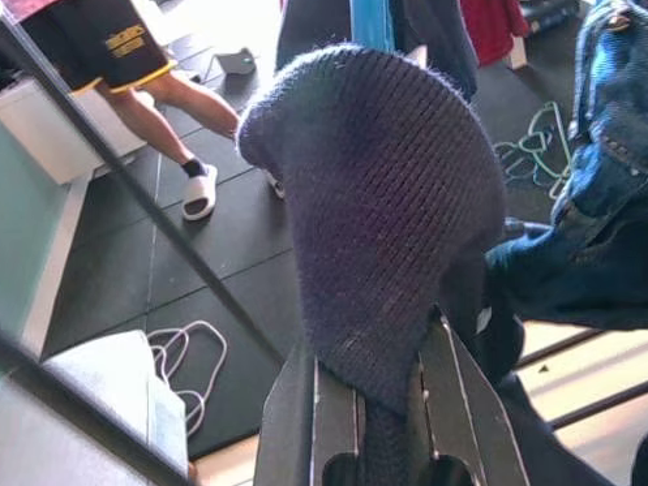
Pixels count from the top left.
(1) Distance between the dark knit garment near (374,252) and the spot at pixel (72,485) please
Reply in plain English.
Solution: Just about 0.735m.
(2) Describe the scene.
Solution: A gripper holds a dark ribbed knit item up close to the camera. Behind it, other clothes, including blue denim, hang or lie around a room with dark floor tiles. A person in dark shorts and light slides stands at the upper left, and loose cords lie on the floor.
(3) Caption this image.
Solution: Gripper holding a dark knit item
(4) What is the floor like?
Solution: Dark square tiles or mats
(5) Which sits further from the lens, the spot at pixel (486,476) or the spot at pixel (72,485)? Reply in plain English.
Solution: I'd go with the spot at pixel (72,485).
